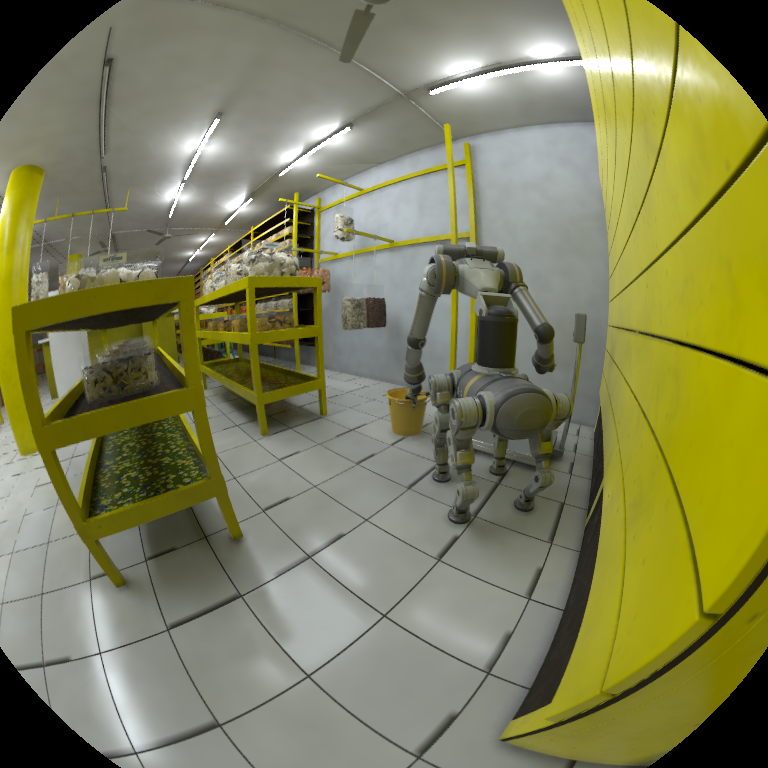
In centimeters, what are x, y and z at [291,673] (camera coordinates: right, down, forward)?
(-23.3, 73.0, 40.6)

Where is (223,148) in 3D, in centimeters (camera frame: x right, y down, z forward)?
(-153.8, -225.7, 169.4)

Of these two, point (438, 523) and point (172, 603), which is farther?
point (438, 523)

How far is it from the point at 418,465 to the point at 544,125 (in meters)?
2.855

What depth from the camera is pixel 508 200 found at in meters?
1.815

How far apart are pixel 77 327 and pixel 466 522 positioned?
1930 millimetres

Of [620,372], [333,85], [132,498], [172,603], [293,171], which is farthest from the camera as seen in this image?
[293,171]

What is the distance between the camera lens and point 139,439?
1082mm

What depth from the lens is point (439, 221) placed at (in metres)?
2.277

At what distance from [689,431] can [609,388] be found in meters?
1.195

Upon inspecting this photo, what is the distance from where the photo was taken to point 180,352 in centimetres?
474.6

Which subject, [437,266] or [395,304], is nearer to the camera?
[437,266]

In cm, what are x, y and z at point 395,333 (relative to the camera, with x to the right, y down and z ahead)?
(12.1, -52.9, 290.7)

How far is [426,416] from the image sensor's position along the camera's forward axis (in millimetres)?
2146

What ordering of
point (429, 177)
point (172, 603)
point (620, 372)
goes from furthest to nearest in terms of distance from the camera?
point (429, 177), point (620, 372), point (172, 603)

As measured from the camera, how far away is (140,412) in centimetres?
58.4

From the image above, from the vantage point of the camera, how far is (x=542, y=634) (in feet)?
1.552

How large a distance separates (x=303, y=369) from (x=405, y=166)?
2.916 m

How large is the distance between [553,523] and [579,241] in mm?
1918

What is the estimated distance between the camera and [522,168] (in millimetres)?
1636

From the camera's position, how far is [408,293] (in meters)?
2.692

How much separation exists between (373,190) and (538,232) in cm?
188.9

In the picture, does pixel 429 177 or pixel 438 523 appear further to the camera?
pixel 429 177
